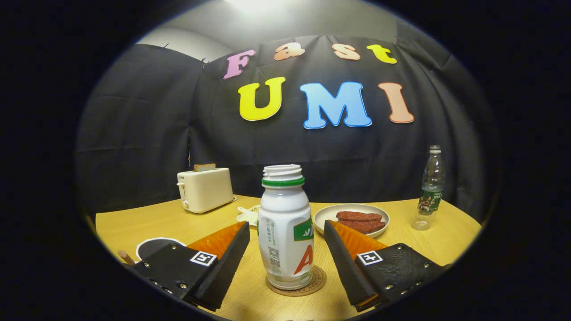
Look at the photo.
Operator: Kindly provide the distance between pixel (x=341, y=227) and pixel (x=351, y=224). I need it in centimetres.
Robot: 21.2 cm
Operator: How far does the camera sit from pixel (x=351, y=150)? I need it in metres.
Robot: 0.616 m
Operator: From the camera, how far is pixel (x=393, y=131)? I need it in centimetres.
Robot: 55.2 cm
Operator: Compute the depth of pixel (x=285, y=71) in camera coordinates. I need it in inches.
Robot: 26.1 in
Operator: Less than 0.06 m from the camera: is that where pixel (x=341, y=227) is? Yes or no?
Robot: no
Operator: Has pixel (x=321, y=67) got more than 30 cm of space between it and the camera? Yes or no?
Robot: yes
